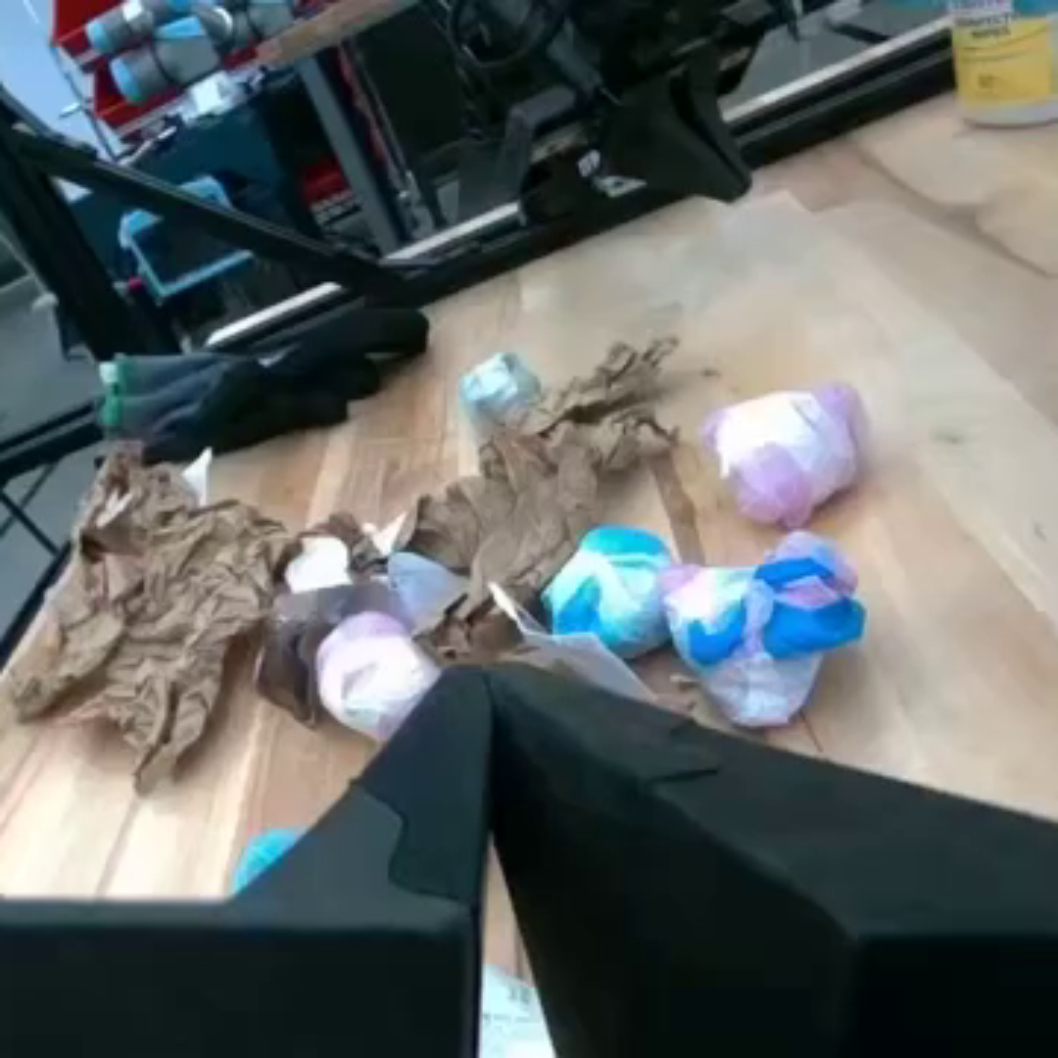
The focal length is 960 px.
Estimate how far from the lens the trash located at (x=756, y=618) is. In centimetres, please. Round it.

27

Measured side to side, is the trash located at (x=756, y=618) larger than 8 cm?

No

